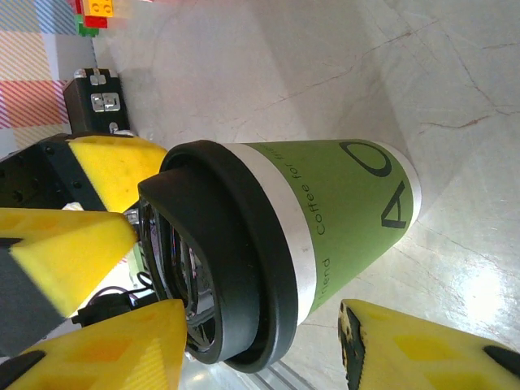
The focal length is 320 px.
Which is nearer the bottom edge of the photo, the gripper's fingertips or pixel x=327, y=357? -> Pixel x=327, y=357 is closer to the bottom edge than the gripper's fingertips.
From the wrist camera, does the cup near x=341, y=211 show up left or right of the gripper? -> From what I can see, right.
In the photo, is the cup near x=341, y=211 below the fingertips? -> No.
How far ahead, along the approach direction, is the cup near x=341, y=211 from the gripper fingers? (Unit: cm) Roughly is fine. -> The cup near x=341, y=211: 3 cm.
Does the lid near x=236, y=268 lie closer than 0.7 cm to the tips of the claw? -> No
